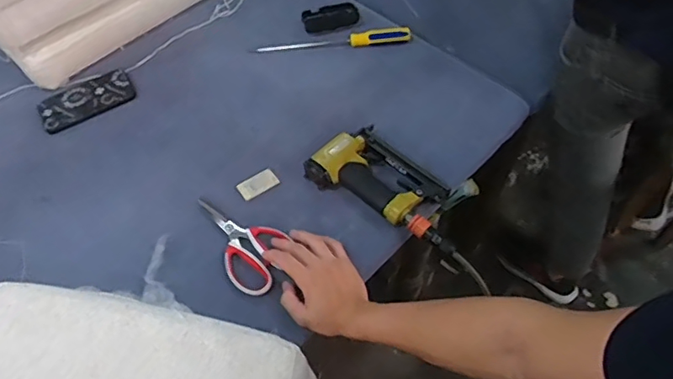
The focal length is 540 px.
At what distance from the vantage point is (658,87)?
838mm

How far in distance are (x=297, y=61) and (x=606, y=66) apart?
21.09 inches

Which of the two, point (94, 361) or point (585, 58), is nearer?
point (94, 361)

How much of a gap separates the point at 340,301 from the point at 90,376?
0.313 m

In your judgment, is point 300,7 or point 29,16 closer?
point 29,16

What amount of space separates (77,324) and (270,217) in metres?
0.303

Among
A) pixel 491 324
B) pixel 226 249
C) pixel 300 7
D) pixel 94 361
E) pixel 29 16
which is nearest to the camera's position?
pixel 491 324

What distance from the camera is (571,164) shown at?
109.2 centimetres

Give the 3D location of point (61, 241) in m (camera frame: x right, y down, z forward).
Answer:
(-0.424, 0.080, 0.838)

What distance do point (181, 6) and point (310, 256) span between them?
653 mm

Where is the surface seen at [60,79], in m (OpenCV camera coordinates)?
(-0.515, -0.205, 1.012)

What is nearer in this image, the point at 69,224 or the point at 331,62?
the point at 69,224

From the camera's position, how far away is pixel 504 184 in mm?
1906

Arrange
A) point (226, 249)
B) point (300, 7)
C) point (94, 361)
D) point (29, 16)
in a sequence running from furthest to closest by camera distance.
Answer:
point (300, 7) > point (29, 16) > point (226, 249) > point (94, 361)

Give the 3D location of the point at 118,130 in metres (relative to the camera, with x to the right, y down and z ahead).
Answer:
(-0.388, -0.104, 0.966)

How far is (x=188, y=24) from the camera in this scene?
1119 millimetres

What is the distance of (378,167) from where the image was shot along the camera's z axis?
889 mm

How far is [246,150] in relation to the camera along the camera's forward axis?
3.055 ft

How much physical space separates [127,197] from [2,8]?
14.62 inches

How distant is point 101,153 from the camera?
37.00 inches

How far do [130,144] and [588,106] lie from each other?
0.796 meters

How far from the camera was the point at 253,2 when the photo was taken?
1148mm

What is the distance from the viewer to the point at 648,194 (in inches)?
52.57
